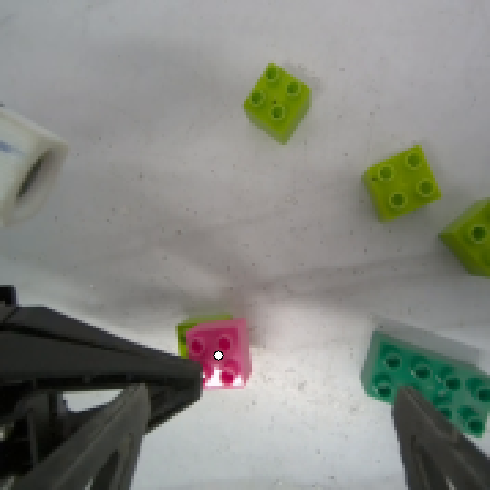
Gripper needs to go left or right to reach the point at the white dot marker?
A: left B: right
A
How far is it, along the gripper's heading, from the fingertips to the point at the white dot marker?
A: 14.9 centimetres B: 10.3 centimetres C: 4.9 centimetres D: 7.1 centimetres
C
